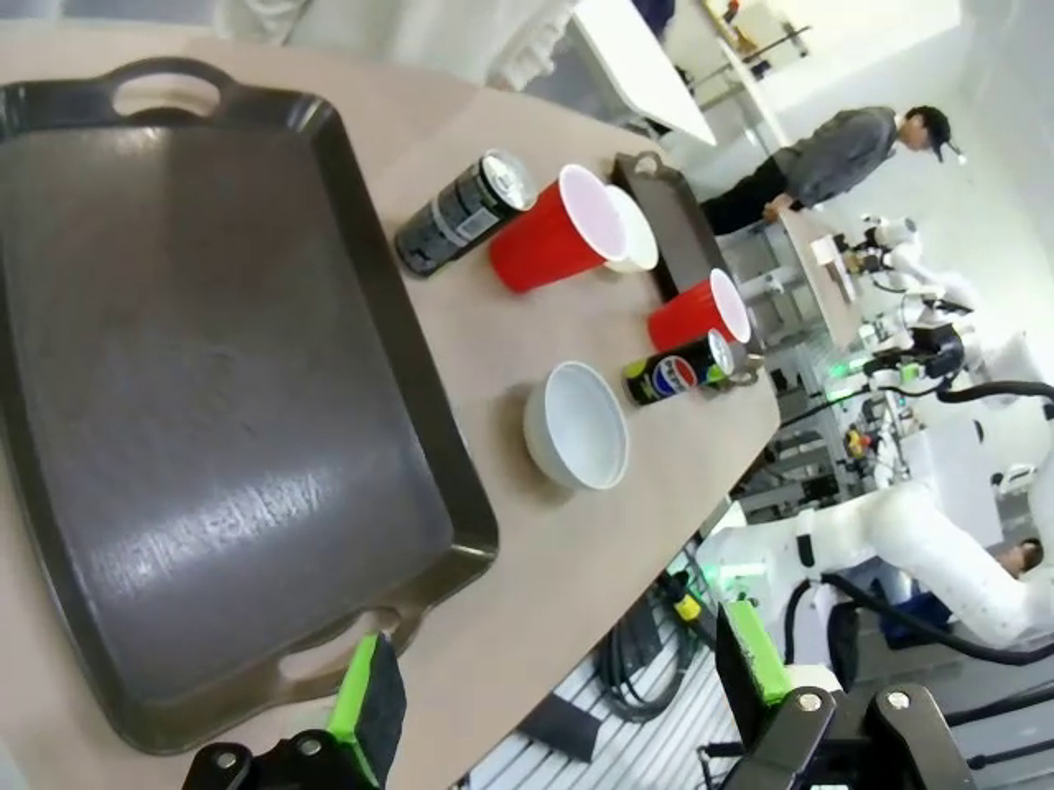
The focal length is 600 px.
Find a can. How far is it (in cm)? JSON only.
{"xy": [496, 190], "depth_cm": 39.8}
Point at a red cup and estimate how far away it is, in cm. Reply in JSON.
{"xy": [572, 231], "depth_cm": 50.7}
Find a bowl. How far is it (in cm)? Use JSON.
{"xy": [577, 432], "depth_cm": 54.7}
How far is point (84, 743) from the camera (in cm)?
19.9
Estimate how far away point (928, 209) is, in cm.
332.0
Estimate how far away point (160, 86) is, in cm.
31.7
